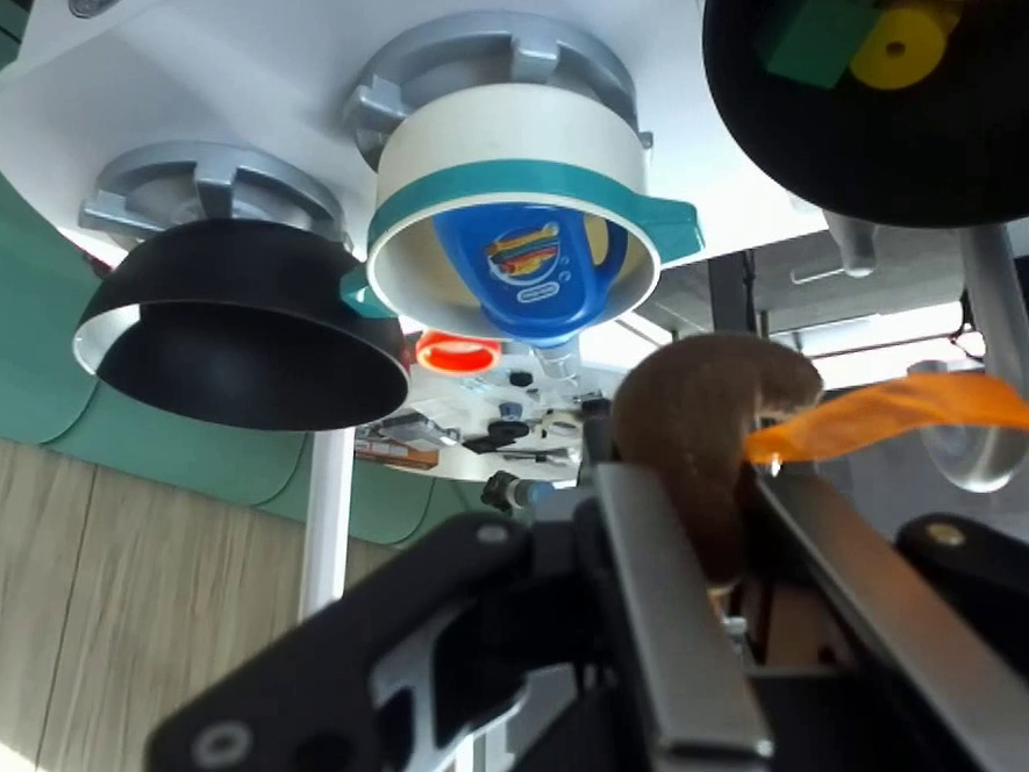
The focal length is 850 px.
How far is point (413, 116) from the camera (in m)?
0.34
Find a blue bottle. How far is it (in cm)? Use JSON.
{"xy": [514, 244], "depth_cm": 33.5}
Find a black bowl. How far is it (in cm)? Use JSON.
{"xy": [224, 337], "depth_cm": 49.4}
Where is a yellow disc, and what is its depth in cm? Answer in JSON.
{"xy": [901, 52], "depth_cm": 33.4}
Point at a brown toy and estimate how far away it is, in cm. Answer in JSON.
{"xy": [720, 380], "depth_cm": 14.1}
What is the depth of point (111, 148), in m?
0.41
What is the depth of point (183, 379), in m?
0.49
